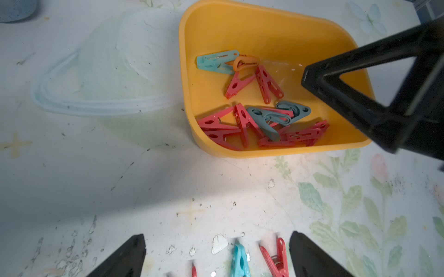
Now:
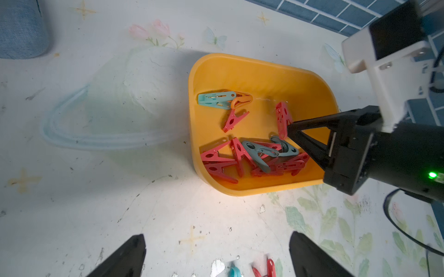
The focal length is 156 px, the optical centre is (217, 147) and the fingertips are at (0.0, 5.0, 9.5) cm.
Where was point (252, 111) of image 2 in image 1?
[261, 75]
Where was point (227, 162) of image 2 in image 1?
[230, 129]
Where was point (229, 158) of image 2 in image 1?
[231, 126]
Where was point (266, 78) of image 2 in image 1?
[274, 32]
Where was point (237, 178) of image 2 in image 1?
[241, 148]
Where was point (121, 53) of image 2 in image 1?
[113, 16]
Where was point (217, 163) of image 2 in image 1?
[218, 130]
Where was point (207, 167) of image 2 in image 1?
[206, 133]
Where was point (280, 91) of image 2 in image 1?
[293, 51]
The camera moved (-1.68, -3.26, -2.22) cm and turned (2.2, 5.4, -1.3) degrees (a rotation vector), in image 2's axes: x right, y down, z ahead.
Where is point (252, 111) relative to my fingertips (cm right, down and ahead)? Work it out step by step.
In image 1: (261, 75)
Lens distortion: small, but non-square pixels can throw off triangulation
Depth by eye ~ 27.3 cm
Right of the camera ~ 6.3 cm
Down from the camera ~ -6.0 cm
From the fingertips = (right, down, depth) - fingertips = (6.3, -6.0, 27.3) - (0.0, 5.0, 9.5) = (6.3, -11.0, 17.8) cm
Between the fingers? no
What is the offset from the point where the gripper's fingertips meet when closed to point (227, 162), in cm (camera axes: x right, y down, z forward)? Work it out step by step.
In image 1: (230, 129)
Lens distortion: small, but non-square pixels can throw off triangulation
Depth by eye ~ 22.6 cm
Right of the camera ~ 1.5 cm
Down from the camera ~ 2.0 cm
From the fingertips = (right, down, depth) - fingertips = (1.5, 2.0, 22.6) - (0.0, 5.0, 9.5) = (1.5, -3.0, 13.1) cm
Between the fingers? no
